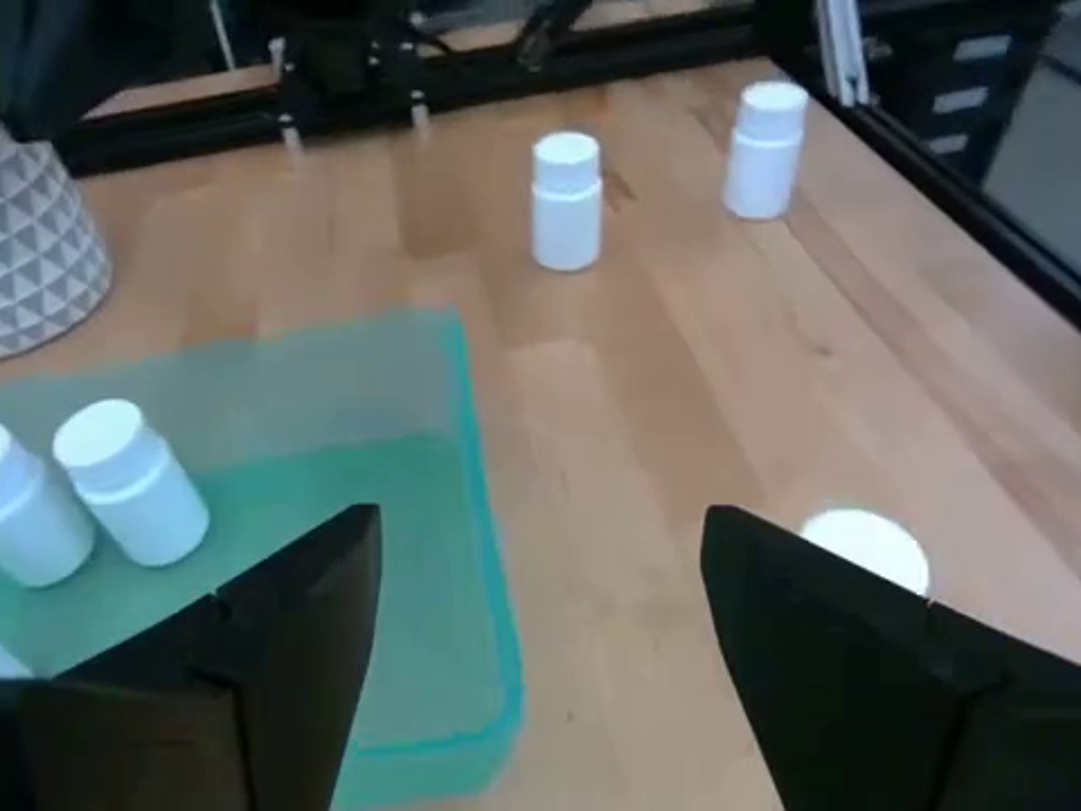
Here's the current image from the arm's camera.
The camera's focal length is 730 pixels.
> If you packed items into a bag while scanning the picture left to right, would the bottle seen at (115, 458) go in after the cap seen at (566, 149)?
no
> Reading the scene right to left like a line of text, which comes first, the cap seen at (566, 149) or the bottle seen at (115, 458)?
the cap
